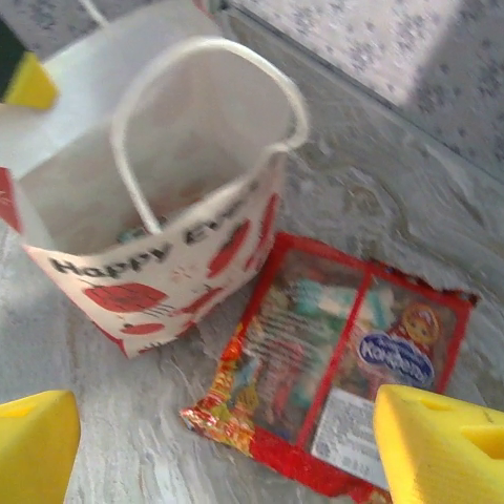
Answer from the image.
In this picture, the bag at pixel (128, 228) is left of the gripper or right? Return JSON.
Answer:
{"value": "left"}
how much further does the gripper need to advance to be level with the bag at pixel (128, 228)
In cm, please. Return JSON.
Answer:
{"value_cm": 36.9}
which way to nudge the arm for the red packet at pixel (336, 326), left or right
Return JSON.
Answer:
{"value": "right"}
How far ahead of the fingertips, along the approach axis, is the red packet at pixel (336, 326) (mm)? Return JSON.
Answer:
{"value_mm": 256}
